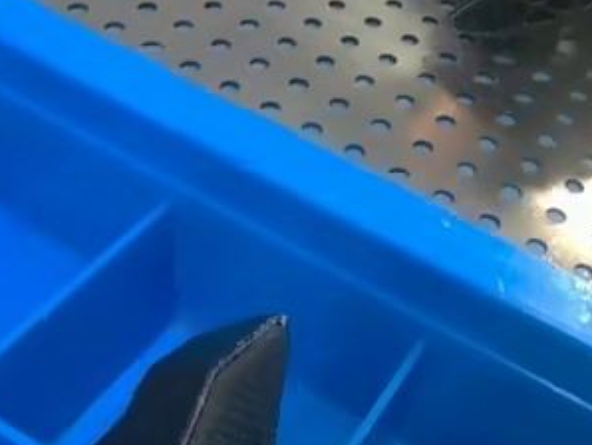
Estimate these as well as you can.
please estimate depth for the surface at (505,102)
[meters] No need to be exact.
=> 0.25 meters
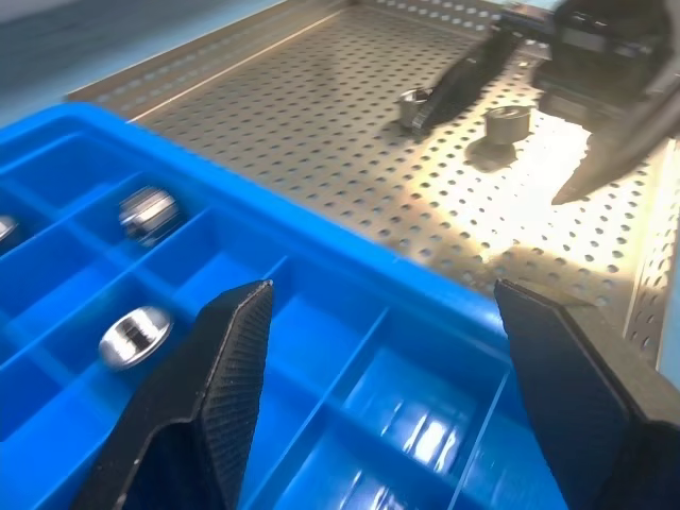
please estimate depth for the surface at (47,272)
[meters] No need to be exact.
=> 0.22 meters
